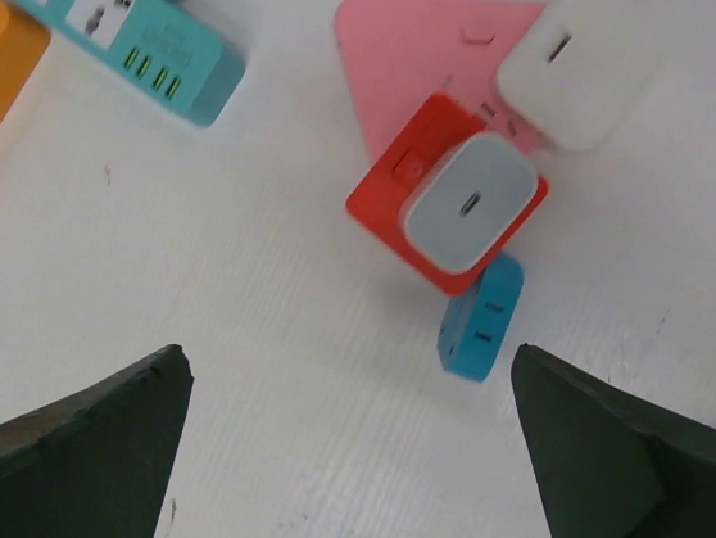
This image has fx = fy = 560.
- Which direction word would guide someone correctly about where the pink power strip is relative to the white adapter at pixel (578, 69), left or right?
- Left
- Pushing the pink power strip over toward the white adapter: right or left, camera view?
- Right
